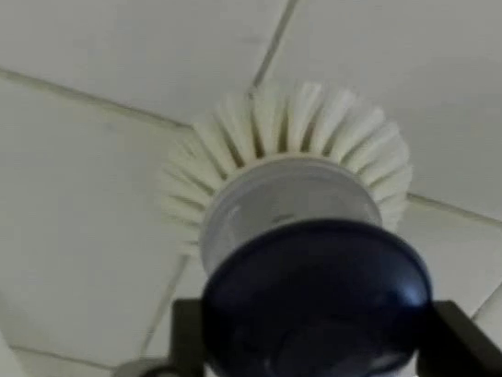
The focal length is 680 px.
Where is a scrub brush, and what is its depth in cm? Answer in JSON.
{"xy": [274, 125], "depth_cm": 18.1}
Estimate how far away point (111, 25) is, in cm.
17.8
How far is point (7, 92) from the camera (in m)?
0.19
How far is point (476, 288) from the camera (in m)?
0.24
